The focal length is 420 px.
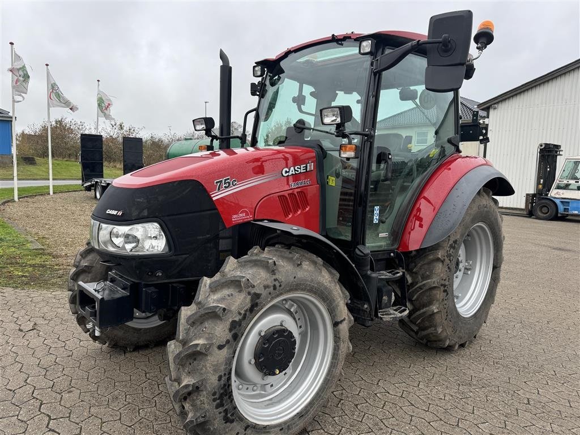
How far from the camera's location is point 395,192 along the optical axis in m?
3.27

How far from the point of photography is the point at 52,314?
13.5 feet

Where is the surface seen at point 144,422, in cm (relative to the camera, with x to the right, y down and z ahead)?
(-85, 120, 246)

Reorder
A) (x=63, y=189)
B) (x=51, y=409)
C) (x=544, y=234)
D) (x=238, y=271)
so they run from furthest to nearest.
(x=63, y=189), (x=544, y=234), (x=51, y=409), (x=238, y=271)

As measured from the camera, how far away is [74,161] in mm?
35625

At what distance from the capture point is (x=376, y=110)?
2.93m

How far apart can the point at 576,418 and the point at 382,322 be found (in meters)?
1.77

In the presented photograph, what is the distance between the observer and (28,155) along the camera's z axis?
34.2 metres

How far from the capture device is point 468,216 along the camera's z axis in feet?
11.4

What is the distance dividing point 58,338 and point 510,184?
14.3 feet

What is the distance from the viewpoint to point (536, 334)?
4066 millimetres

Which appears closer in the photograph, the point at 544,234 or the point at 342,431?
the point at 342,431

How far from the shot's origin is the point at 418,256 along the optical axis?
10.9 ft

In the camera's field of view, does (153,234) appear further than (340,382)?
No

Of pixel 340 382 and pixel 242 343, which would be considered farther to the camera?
pixel 340 382

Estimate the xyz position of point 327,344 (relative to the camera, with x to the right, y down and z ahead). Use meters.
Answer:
(0.23, 0.77, 2.54)

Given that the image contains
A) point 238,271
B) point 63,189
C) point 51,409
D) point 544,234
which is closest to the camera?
point 238,271

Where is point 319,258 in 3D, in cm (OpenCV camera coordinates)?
(18, 25, 252)

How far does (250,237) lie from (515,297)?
4.19 meters

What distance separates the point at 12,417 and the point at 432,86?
3.14m

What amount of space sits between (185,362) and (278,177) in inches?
48.8

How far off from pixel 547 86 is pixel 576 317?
15699 millimetres

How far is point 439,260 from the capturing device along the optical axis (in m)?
3.21
